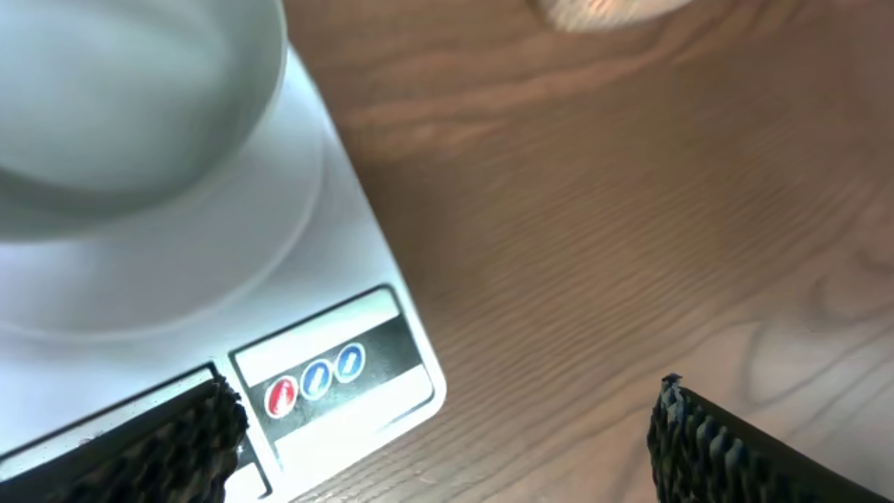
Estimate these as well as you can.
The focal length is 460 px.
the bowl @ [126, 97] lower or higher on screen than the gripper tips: Higher
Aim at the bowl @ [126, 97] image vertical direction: Up
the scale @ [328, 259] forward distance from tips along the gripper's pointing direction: 9.4 cm
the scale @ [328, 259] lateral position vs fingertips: Left by 4.9 cm
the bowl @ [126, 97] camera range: 15.5 cm
